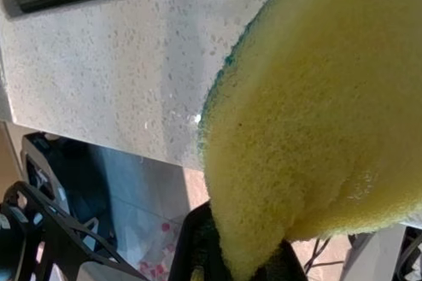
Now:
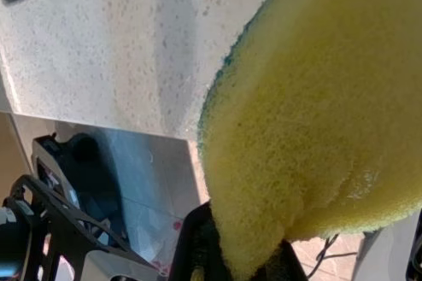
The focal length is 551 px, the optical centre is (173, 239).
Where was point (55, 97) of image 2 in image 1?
[55, 113]
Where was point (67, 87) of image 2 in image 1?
[69, 105]
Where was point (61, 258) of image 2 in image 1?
[54, 266]
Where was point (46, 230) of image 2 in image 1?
[40, 238]
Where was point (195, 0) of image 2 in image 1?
[202, 40]
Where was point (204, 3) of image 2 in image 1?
[212, 45]
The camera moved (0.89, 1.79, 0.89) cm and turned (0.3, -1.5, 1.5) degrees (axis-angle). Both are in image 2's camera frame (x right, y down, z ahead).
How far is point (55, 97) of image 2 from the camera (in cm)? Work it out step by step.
In image 1: (55, 113)
Lens distortion: small
With the camera's turn undone = (55, 113) rotated by (-0.3, 1.5, -1.5) degrees = (67, 120)
Disparity in y = 120 - 97 = 23 px
Pixels from centre = 120 - 239 = -119 px
Depth = (focal length * move down - pixels from centre * move ahead) / disparity = (551 * 1.79 - (-119) * 0.89) / 23 = (986.29 - (-105.91)) / 23 = 1092.2 / 23 = 47.5 cm
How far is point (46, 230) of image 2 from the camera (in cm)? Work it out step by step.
In image 1: (40, 238)
Lens distortion: small
With the camera's turn undone = (40, 238) rotated by (-0.3, 1.5, -1.5) degrees = (55, 244)
Disparity in y = 244 - 230 = 14 px
Pixels from centre = 244 - 239 = 5 px
Depth = (focal length * move down - pixels from centre * move ahead) / disparity = (551 * 1.79 - 5 * 0.89) / 14 = (986.29 - 4.45) / 14 = 981.84 / 14 = 70.1 cm
